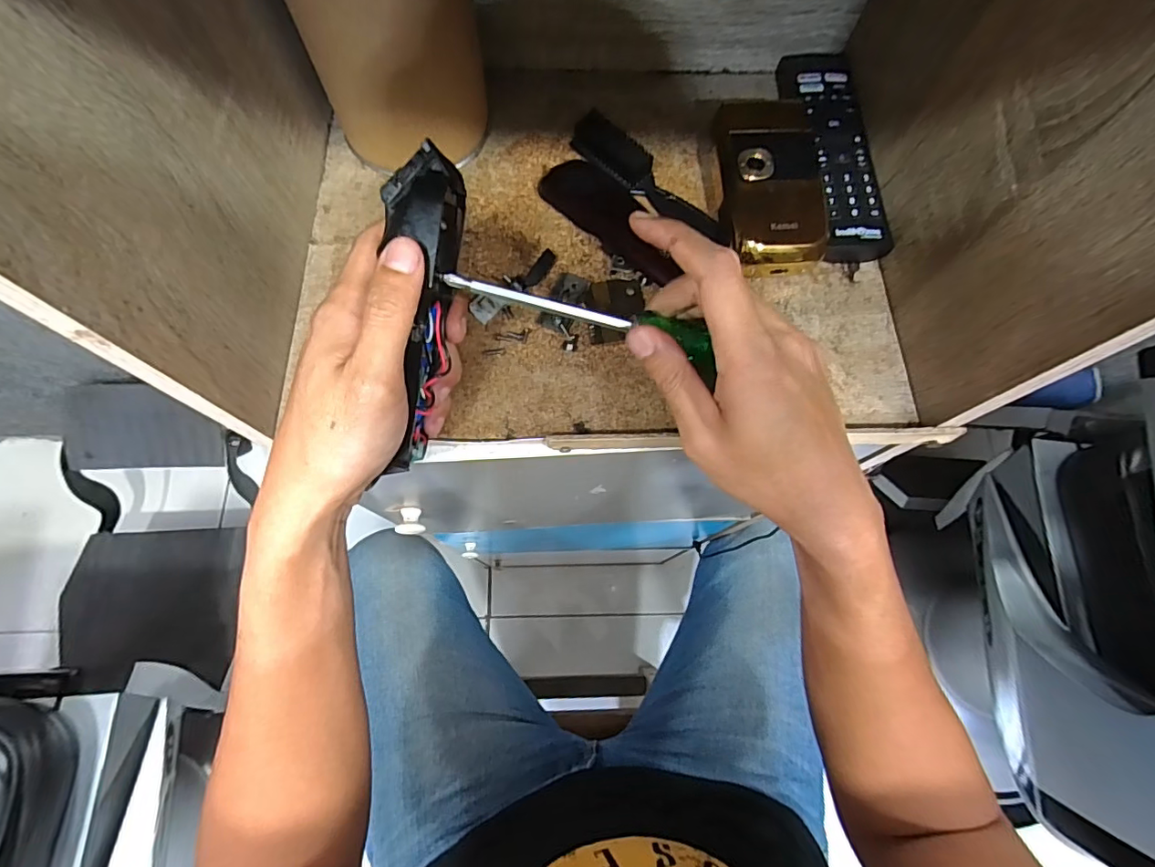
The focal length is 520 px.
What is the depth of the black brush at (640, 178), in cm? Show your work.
Edges: (576, 123), (730, 244)
Physical size parallel to the image plane ≈ 13.3 cm
Size in the image = √((730 − 576)² + (244 − 123)²) = 196 px
Distance = focal length × physical size ÷ size in the image = 520 × 13.3 ÷ 196 = 35.3 cm
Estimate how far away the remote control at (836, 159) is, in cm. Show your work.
Edges: (803, 54), (860, 263)
Physical size parallel to the image plane ≈ 15.2 cm
Size in the image = √((860 − 803)² + (263 − 54)²) = 217 px
Distance = focal length × physical size ÷ size in the image = 520 × 15.2 ÷ 217 = 36.4 cm
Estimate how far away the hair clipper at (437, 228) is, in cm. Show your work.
Edges: (424, 141), (421, 458)
Physical size parallel to the image plane ≈ 16.4 cm
Size in the image = √((424 − 421)² + (458 − 141)²) = 317 px
Distance = focal length × physical size ÷ size in the image = 520 × 16.4 ÷ 317 = 26.9 cm
